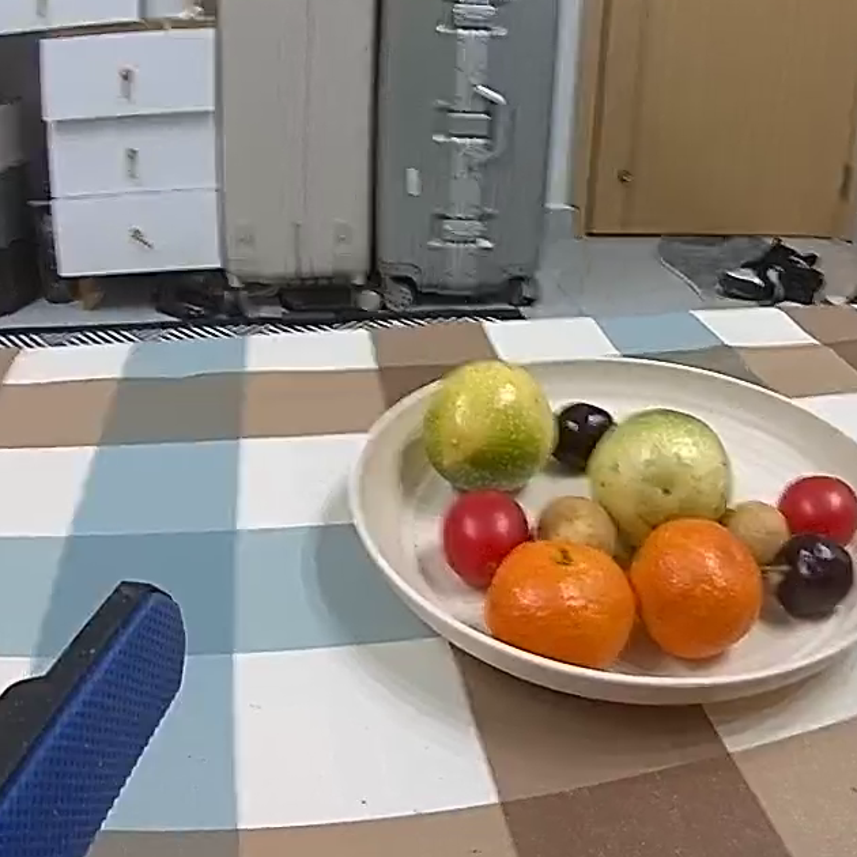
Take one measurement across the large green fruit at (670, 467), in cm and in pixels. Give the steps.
Actual size ≈ 5.2 cm
Edge pixels: (592, 496), (724, 449)
Size in the image = √((724 − 592)² + (496 − 449)²) = 140 px
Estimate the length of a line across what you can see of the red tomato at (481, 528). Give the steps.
Actual size ≈ 3.4 cm
Edge pixels: (449, 565), (511, 496)
Size in the image = √((511 − 449)² + (565 − 496)²) = 93 px
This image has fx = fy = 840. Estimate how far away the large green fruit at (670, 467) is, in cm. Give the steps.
Distance from the camera = focal length × actual size ÷ size in the image = 840 × 5.2 ÷ 140 = 31.2 cm
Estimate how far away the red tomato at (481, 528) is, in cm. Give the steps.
Distance from the camera = focal length × actual size ÷ size in the image = 840 × 3.4 ÷ 93 = 30.7 cm
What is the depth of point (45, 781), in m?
0.064
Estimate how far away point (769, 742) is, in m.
0.242
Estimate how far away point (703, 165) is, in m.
2.525
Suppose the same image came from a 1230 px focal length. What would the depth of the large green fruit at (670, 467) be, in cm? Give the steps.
Distance from the camera = focal length × actual size ÷ size in the image = 1230 × 5.2 ÷ 140 = 45.7 cm
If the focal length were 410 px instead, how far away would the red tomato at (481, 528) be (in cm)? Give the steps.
Distance from the camera = focal length × actual size ÷ size in the image = 410 × 3.4 ÷ 93 = 15.0 cm
